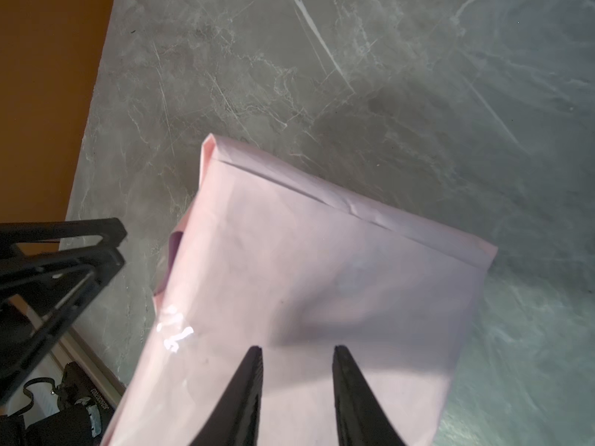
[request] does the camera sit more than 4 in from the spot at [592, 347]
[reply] yes
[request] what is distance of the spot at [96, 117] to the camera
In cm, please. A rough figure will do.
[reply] 43 cm
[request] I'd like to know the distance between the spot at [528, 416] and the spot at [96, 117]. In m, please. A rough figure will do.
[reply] 0.63 m
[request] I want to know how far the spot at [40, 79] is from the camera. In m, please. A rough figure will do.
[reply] 0.42 m
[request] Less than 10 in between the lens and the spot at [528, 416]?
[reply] yes
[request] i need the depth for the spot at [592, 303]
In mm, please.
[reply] 141 mm
